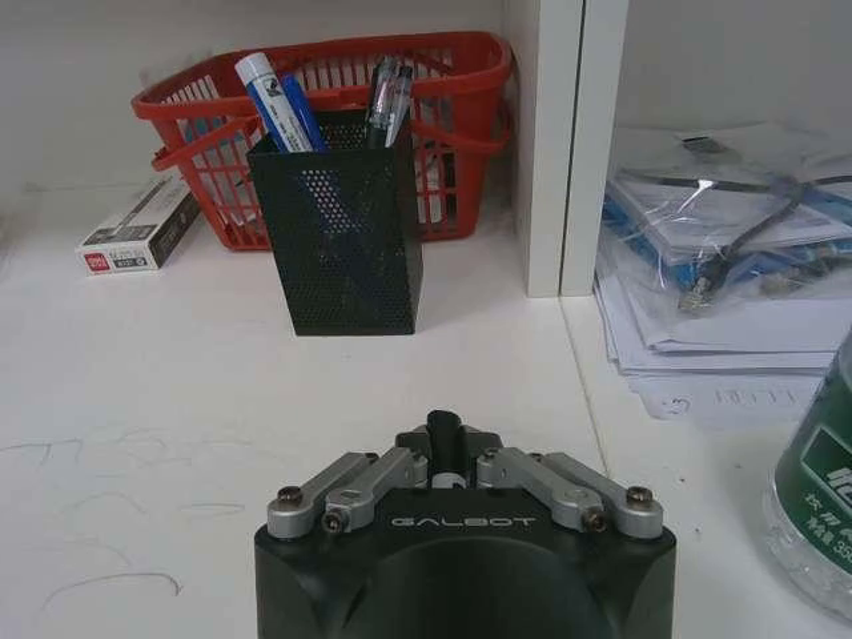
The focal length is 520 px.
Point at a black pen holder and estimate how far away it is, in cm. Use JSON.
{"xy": [338, 207], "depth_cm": 25.7}
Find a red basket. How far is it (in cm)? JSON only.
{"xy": [203, 113], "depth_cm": 31.3}
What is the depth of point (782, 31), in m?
0.432
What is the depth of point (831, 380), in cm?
14.6
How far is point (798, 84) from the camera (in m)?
0.454
